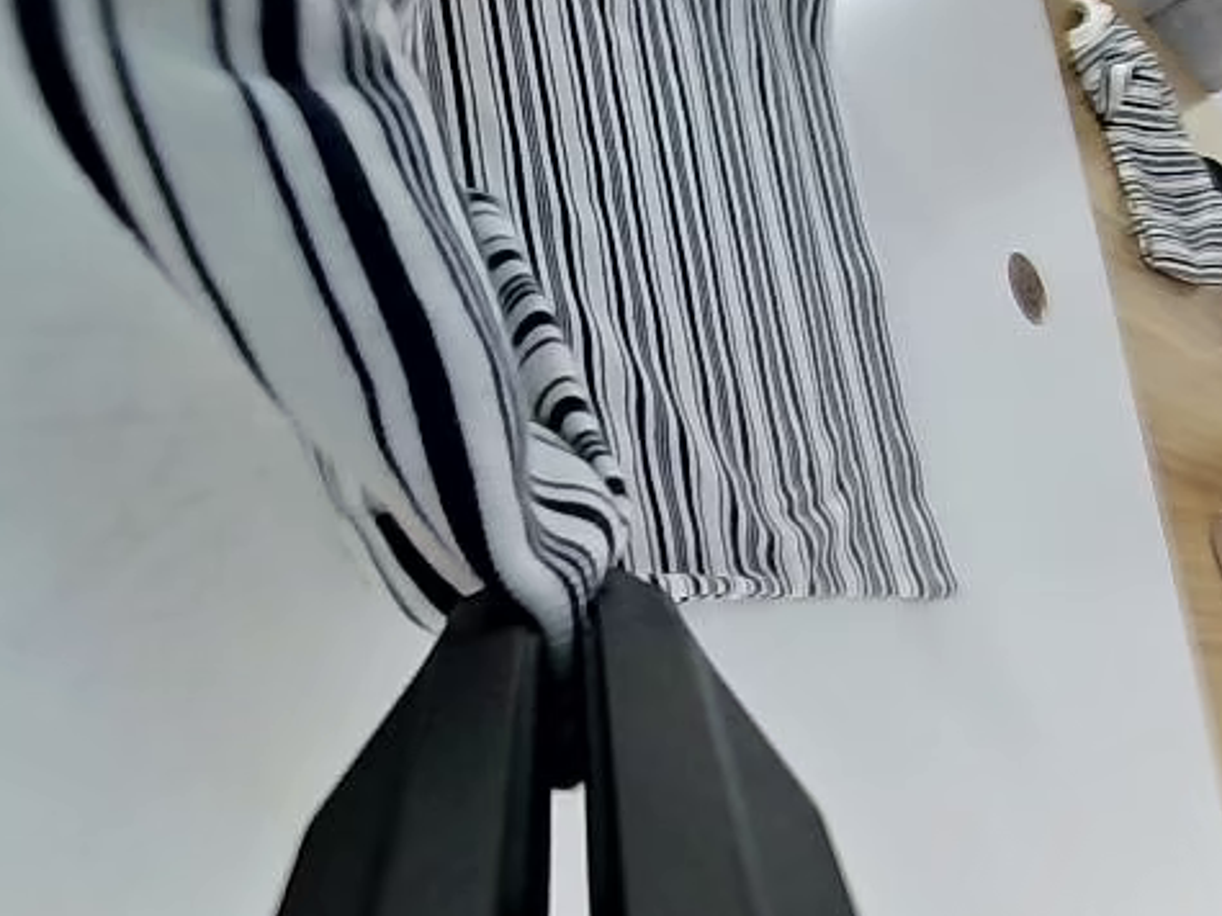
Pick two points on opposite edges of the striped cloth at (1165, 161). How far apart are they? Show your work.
Actual size ≈ 23.0 cm
Endpoints: (1110, 8), (1208, 282)
Apparent size = sqrt((1208 - 1110)^2 + (282 - 8)^2) = 291 px
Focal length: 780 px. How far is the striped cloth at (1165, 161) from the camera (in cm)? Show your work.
Depth = focal length * actual size / apparent size = 780 * 23.0 / 291 = 61.6 cm
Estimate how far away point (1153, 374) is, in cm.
54.8
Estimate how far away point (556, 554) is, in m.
0.085
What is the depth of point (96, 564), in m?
0.176
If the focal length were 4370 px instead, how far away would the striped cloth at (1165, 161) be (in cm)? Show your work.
Depth = focal length * actual size / apparent size = 4370 * 23.0 / 291 = 345.4 cm
